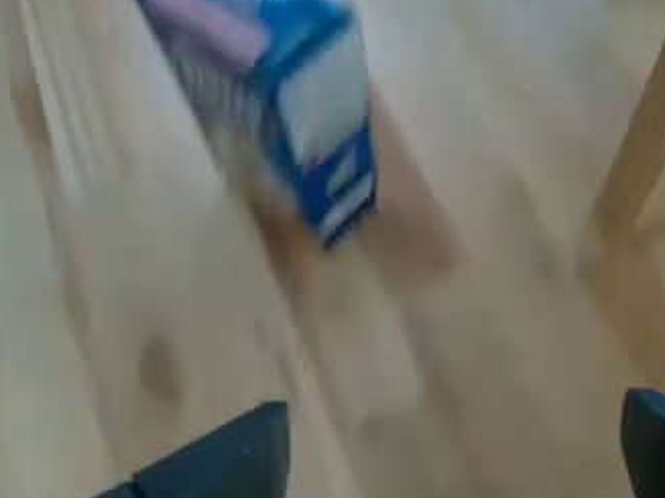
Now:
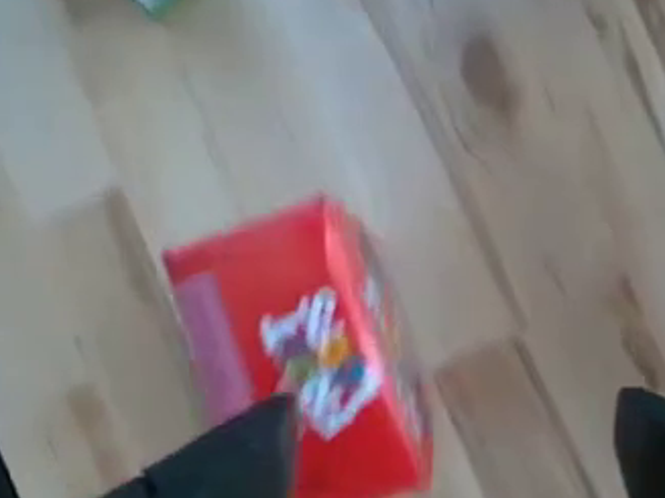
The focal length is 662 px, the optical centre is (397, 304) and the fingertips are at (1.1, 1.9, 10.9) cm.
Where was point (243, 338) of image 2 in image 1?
out of view
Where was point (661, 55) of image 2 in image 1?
[311, 357]
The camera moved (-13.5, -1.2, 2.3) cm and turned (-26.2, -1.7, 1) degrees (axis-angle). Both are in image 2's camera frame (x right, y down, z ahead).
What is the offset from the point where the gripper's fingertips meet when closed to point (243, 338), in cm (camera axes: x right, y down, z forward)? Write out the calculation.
Match in image 1: out of view, so can't triangulate
Depth by eye ≈ 14.9 cm
Right of the camera = (x − centre x) × depth ÷ focal length = (243 − 397) × 14.9 ÷ 662 = -3.5 cm
Down from the camera = (y − centre y) × depth ÷ focal length = (338 − 304) × 14.9 ÷ 662 = 0.8 cm
From the fingertips = (right, down, depth) − fingertips = (-3.5, 0.8, 14.9) − (1.1, 1.9, 10.9) = (-4.6, -1.1, 4.0) cm
Between the fingers? no
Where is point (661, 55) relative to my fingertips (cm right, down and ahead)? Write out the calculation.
Match in image 1: (311, 357)
Lens distortion: small
Corrected for the turn = (311, 357) rotated by (26.2, 1.7, -1) degrees = (324, 43)
Shift in x = 324 − 661 = -337 px
Pixels from centre = 324 − 397 = -73 px
Depth = (focal length × move right − pixels from centre × move ahead) ÷ shift = (662 × (-13.5) − (-73) × 2.3) ÷ (-337) = (-8937 − (-167.9)) ÷ (-337) = -8769.1 ÷ (-337) = 26.0 cm
Right of the camera = (x − centre x) × depth ÷ focal length = (661 − 397) × 26.0 ÷ 662 = 10.4 cm
Down from the camera = (y − centre y) × depth ÷ focal length = (55 − 304) × 26.0 ÷ 662 = -9.8 cm
From the fingertips = (right, down, depth) − fingertips = (10.4, -9.8, 26.0) − (1.1, 1.9, 10.9) = (9.3, -11.7, 15.1) cm
Between the fingers? no
